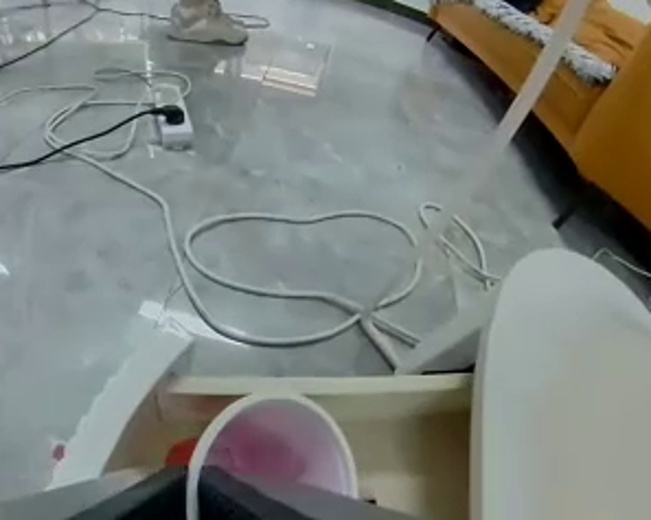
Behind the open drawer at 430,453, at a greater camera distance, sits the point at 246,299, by 0.140 metres.
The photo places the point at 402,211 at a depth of 0.623 metres.
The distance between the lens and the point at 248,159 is 0.578 metres.
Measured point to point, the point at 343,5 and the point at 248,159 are 2.212 metres apart.
